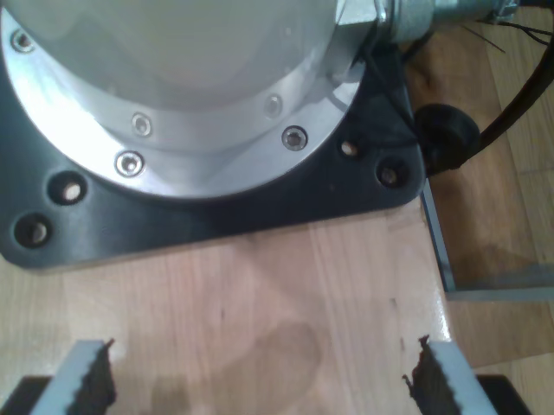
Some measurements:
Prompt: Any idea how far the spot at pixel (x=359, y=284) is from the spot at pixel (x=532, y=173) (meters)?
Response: 0.968 meters

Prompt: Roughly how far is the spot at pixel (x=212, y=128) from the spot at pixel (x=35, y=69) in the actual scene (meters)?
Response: 0.039 meters

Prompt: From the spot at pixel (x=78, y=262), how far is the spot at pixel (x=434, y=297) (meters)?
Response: 0.122 meters

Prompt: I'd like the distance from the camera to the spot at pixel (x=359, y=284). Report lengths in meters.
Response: 0.185 meters

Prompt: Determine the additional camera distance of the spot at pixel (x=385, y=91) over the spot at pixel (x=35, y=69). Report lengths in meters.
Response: 0.063 meters

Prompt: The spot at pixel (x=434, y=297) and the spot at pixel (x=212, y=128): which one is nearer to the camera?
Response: the spot at pixel (x=212, y=128)

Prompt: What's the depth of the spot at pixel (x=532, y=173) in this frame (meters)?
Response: 1.029 meters

